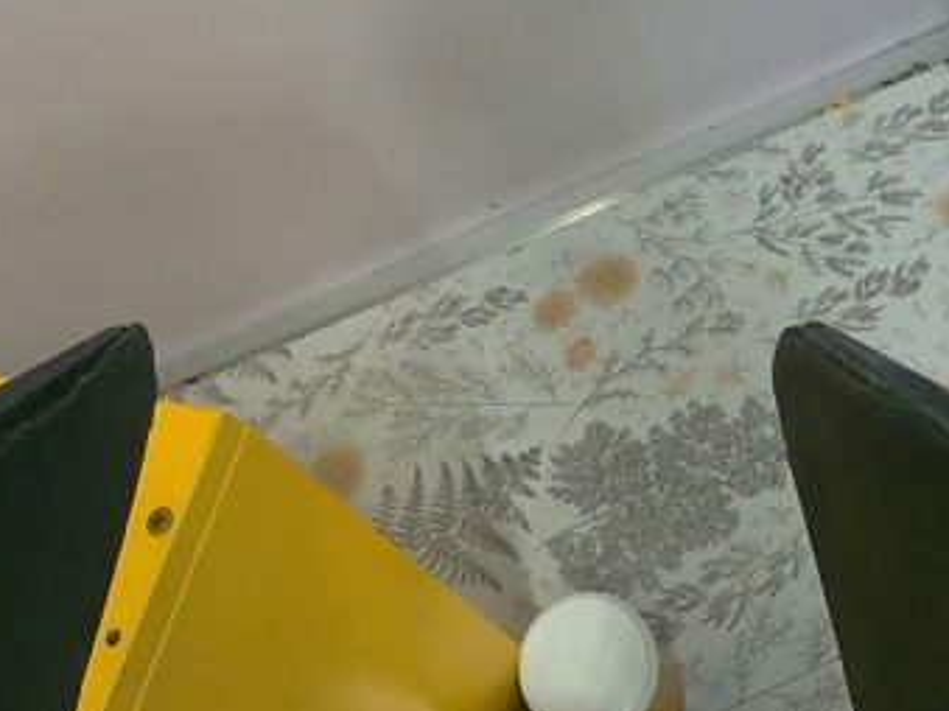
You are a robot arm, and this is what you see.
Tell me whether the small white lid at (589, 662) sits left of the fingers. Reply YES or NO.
NO
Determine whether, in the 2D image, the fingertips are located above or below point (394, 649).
In the 2D image, the fingertips are above point (394, 649).
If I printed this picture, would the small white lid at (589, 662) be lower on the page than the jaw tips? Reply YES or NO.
YES.
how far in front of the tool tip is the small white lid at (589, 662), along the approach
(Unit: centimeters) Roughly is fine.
8 centimeters more.
